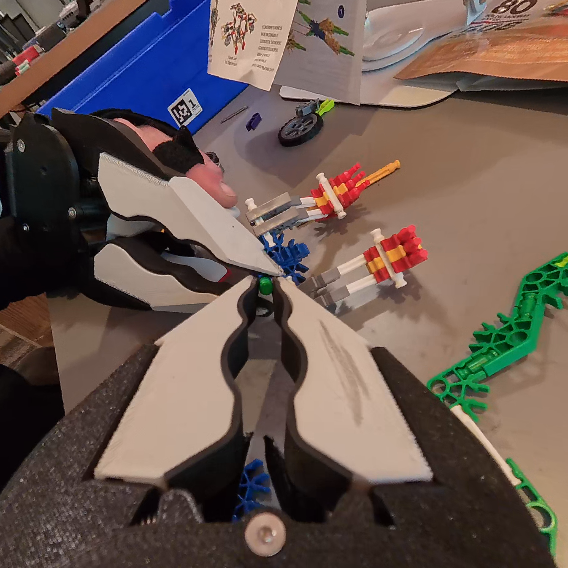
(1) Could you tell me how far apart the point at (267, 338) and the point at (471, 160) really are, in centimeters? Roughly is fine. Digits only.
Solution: 18
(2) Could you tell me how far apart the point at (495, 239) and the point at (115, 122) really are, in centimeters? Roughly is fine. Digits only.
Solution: 20
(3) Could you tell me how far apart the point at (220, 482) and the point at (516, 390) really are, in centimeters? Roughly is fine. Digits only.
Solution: 14
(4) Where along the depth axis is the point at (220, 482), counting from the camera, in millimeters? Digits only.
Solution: 67
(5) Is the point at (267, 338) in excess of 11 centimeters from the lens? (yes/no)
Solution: Yes.
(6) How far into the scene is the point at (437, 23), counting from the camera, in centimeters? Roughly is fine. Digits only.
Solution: 37
